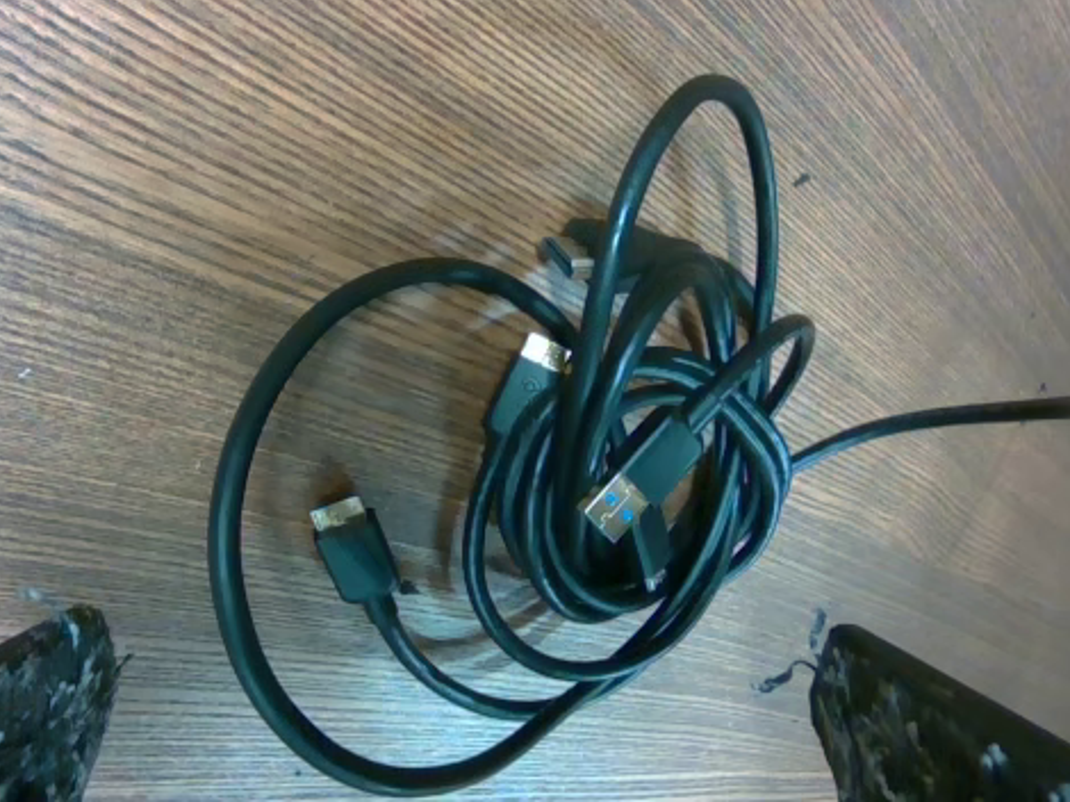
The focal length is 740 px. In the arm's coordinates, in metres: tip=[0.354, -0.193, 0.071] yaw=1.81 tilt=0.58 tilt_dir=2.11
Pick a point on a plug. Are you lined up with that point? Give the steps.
Plug: at (354, 550)
Going straight down, the gripper lands at: (269, 450)
Offset right in the image ≈ 0.015 m
Offset up in the image ≈ -0.023 m
Image right, in the arm's axes = (cos(yaw), sin(yaw)) = (cos(1.81), sin(1.81)) = (-0.237, 0.972)
Image up, in the arm's axes = (-sin(yaw), cos(yaw)) = (-0.972, -0.237)
Move = offset right * image right + offset up * image up = 0.015 * (-0.237, 0.972) + (-0.023) * (-0.972, -0.237) = (0.019, 0.020) m
New position = tip + move = (0.354, -0.193) + (0.019, 0.020) = (0.373, -0.173) m
Distance to move = sqrt(0.019^2 + 0.020^2) = 0.028 m
Lined up (within 0.02 m)? 0.028 >= 0.02, so no
